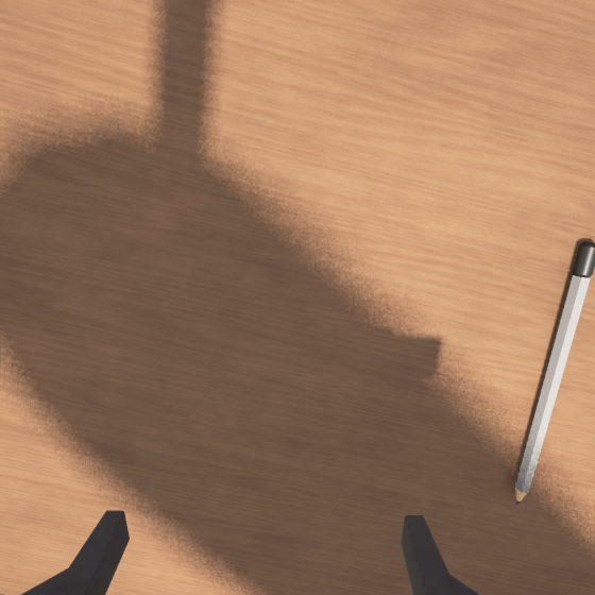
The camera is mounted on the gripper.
[INFO] the pencil located at (556, 364) z distance from camera (centimeters): 18.1
[INFO] nearer of the spot at pixel (214, 35) and the spot at pixel (392, 469): spot at pixel (214, 35)
[INFO] the spot at pixel (436, 41) ↔ the pencil located at (556, 364) distance (centimeters): 14.1
[INFO] the spot at pixel (436, 41) depth estimate (centimeters): 14.7
